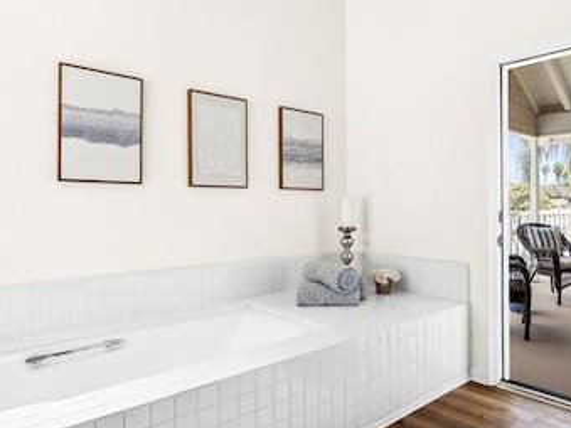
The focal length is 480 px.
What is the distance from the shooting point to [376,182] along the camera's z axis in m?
3.27

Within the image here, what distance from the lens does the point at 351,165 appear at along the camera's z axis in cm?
345

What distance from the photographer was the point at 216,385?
1.71m

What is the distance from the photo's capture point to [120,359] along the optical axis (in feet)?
7.51

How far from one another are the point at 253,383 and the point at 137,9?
194 cm

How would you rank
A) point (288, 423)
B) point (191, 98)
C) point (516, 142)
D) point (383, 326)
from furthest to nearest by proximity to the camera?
point (516, 142), point (191, 98), point (383, 326), point (288, 423)

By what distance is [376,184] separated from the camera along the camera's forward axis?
327 cm

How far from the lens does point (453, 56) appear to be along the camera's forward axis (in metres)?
2.77

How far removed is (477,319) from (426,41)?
5.75 feet

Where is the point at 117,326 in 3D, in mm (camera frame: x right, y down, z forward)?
(-783, 530, 2432)

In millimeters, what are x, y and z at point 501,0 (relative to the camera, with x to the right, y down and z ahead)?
(1220, -1205, 2520)

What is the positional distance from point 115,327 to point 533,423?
80.0 inches

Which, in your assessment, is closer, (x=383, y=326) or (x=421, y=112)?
(x=383, y=326)

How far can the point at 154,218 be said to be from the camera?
8.64 feet

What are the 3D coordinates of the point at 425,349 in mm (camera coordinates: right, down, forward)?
(751, 717, 2482)

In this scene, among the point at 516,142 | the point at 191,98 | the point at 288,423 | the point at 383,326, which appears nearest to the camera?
the point at 288,423

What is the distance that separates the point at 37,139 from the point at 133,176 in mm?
441

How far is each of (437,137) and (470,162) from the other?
298 mm

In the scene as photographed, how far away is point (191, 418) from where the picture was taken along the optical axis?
1.65 meters

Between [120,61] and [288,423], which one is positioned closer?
[288,423]

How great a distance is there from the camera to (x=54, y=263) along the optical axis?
236 cm

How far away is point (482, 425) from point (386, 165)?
169 centimetres

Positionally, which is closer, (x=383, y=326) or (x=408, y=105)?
(x=383, y=326)
